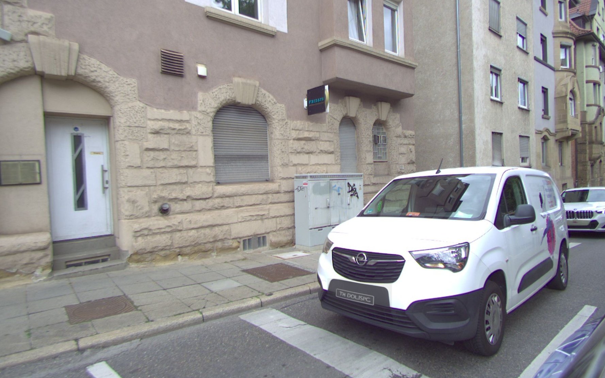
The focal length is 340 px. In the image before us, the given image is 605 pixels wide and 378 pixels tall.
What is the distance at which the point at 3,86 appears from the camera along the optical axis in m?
4.84

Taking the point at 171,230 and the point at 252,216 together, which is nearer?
the point at 171,230

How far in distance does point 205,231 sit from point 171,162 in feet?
4.70

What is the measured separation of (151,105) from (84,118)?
3.78 feet

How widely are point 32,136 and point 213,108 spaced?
119 inches

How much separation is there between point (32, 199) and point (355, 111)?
7.59 meters

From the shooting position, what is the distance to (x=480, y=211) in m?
3.53

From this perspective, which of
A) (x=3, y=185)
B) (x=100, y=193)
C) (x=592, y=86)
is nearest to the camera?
(x=3, y=185)

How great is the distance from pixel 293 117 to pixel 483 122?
11.1 m

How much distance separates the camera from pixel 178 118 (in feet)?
20.8

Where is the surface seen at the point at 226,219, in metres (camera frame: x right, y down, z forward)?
(-1.57, 0.60, 6.94)

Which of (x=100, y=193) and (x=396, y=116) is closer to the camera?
(x=100, y=193)

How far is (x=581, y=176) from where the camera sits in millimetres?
30069

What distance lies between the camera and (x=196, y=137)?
21.6 feet

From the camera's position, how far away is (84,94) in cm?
556

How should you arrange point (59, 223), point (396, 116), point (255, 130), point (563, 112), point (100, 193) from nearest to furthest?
point (59, 223) → point (100, 193) → point (255, 130) → point (396, 116) → point (563, 112)

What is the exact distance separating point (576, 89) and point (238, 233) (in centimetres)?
2832

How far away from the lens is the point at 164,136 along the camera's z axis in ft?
20.3

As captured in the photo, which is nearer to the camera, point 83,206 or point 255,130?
point 83,206

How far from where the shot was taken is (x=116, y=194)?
5936mm

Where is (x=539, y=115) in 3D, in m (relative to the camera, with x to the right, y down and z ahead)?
(14.25, -4.27, 20.62)

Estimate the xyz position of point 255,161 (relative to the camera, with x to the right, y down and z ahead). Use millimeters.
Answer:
(-1112, -620, 7830)

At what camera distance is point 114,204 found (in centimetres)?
605
